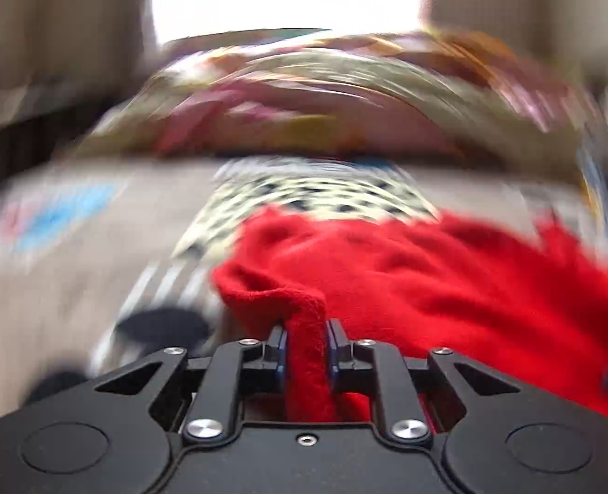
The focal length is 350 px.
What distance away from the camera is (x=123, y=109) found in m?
0.760

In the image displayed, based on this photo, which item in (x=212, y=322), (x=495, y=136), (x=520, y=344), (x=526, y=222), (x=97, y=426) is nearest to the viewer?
(x=97, y=426)

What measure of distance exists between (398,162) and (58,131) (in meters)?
1.868

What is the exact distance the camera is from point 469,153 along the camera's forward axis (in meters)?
0.655

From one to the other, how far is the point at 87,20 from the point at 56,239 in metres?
1.788

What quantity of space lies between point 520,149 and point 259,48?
0.874 meters

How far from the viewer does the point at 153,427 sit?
57mm

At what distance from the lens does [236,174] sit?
22.48 inches

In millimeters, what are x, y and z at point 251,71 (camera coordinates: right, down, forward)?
(-144, -479, 849)

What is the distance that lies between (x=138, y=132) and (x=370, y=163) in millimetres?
536

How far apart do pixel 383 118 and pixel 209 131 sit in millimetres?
371

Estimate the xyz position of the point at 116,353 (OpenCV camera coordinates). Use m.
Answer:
(-0.124, 0.070, 0.196)

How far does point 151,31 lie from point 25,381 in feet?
5.385

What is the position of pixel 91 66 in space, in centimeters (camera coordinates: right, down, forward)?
(-115.7, -98.0, 142.0)

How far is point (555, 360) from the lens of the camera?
0.550ft

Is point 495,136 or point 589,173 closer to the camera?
point 589,173

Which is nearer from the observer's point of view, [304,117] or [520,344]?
[520,344]

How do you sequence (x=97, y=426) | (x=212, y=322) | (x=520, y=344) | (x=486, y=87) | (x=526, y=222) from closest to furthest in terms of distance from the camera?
1. (x=97, y=426)
2. (x=520, y=344)
3. (x=212, y=322)
4. (x=526, y=222)
5. (x=486, y=87)

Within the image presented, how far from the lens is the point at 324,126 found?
0.671 metres

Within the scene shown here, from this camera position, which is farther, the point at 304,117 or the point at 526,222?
the point at 304,117

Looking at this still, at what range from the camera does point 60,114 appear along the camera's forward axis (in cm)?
148.5

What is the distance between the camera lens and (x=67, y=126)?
1.518 meters

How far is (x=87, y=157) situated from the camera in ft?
2.356
